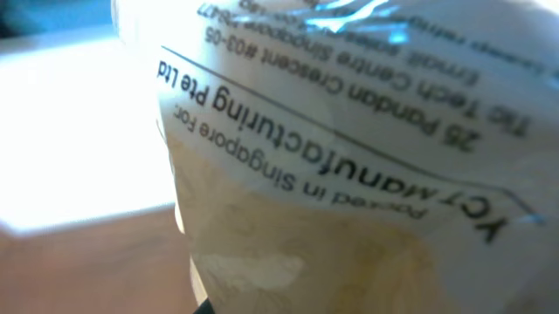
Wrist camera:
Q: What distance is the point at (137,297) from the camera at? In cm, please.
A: Approximately 53.5cm
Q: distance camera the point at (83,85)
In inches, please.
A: Approximately 18.1in
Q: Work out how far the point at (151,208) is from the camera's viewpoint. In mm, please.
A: Approximately 676mm
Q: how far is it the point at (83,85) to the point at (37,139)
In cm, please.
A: Approximately 15.7cm
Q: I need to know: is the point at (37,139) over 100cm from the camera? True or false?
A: False
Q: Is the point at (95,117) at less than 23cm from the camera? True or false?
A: False
